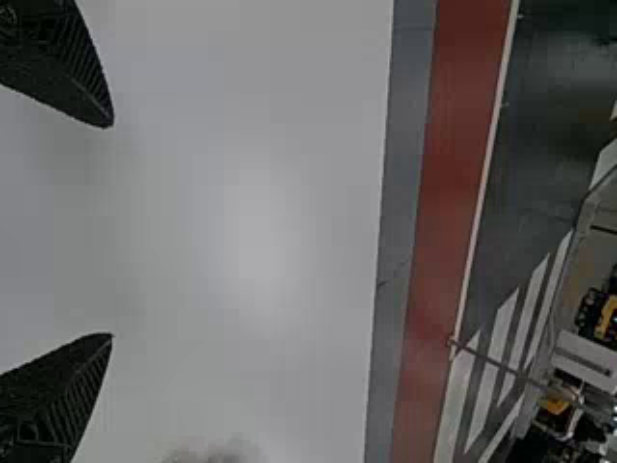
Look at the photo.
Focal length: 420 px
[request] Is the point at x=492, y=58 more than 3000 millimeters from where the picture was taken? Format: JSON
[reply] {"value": false}
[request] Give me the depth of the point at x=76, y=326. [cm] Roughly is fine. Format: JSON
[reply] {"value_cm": 26}
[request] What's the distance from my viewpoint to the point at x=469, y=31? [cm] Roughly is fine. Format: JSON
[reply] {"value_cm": 218}
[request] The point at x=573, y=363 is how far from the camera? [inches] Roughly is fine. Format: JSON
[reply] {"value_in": 265}
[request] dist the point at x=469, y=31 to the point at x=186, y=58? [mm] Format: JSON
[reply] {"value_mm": 2310}
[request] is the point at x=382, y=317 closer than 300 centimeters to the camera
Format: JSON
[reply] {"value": true}
